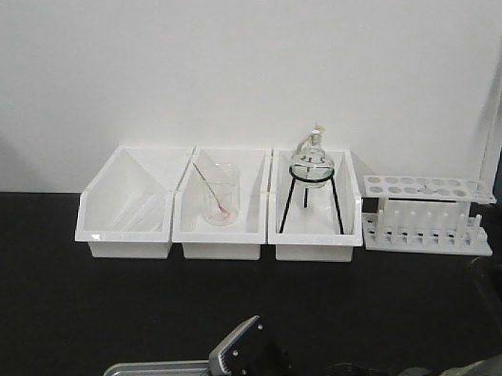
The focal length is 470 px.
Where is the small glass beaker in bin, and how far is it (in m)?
(222, 181), 0.963 m
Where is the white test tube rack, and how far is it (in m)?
(420, 214), 0.861 m
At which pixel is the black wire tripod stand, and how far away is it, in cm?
(331, 178), 95.7 cm
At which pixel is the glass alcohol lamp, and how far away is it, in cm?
(312, 160), 86.1 cm
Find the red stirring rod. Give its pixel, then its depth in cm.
(224, 210), 92.3 cm
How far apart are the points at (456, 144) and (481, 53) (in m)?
0.184
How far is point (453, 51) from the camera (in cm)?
86.6
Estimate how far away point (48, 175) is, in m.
0.997
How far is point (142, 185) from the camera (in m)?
0.983
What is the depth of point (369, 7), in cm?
83.2
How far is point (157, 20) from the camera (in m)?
0.855
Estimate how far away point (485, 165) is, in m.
0.940
